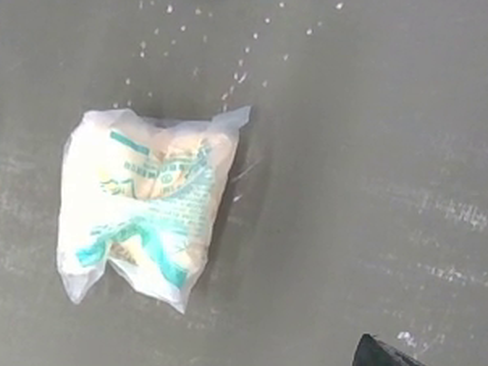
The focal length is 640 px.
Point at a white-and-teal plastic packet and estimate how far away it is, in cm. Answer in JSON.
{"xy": [141, 179], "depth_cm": 28.5}
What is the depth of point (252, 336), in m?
0.310
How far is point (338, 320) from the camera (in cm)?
30.0
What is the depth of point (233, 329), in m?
0.312
